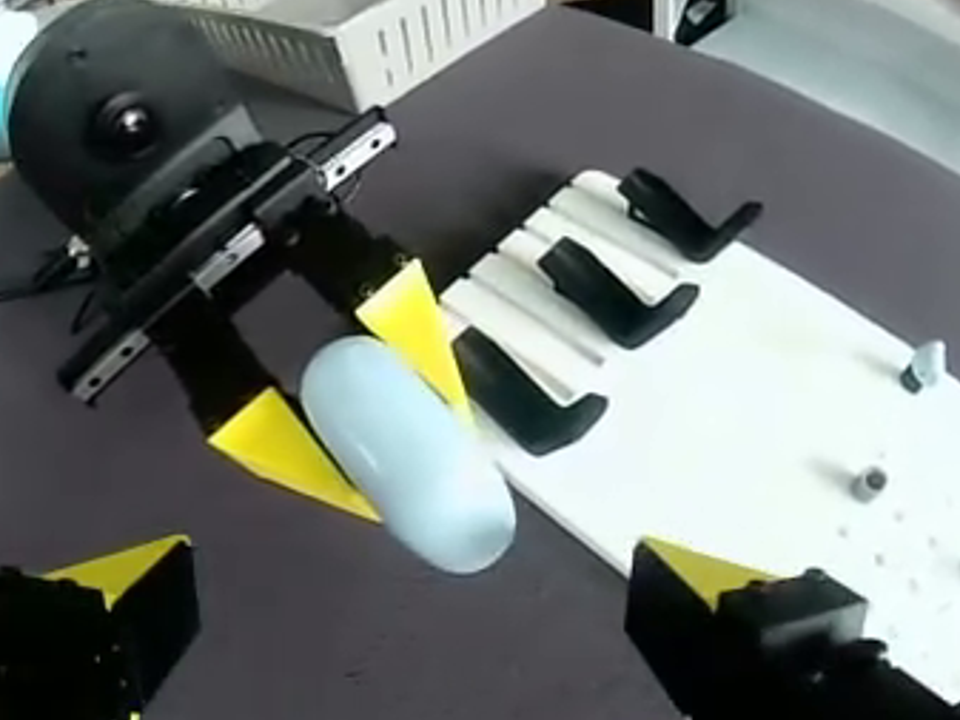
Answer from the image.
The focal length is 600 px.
- Looking at this picture, how long is the earbud case?
(A) 89 mm
(B) 52 mm
- B
- What's farther from the viewpoint: the earbud case or the white board?
(A) the white board
(B) the earbud case
- A
